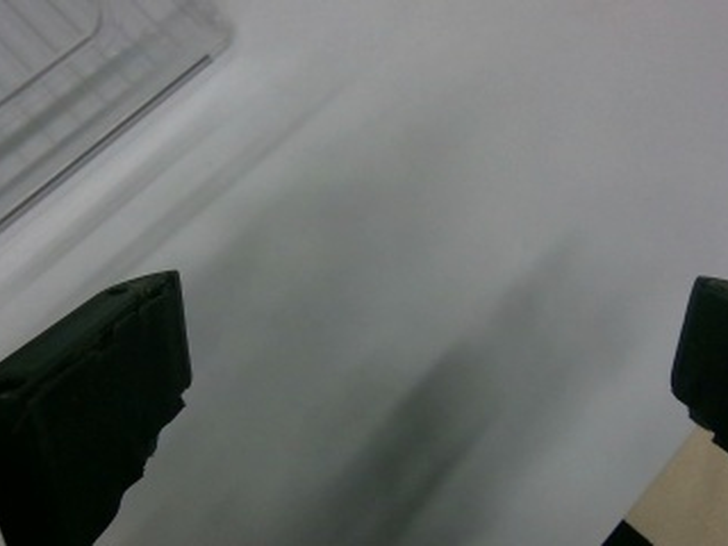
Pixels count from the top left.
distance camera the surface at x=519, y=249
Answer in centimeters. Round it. 16 centimeters.
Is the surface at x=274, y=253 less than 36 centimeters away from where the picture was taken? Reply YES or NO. YES.
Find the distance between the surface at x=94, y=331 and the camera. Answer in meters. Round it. 0.07 meters.
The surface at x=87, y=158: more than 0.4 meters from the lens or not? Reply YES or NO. NO.
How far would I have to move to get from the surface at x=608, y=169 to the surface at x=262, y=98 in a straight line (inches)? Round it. 5 inches.
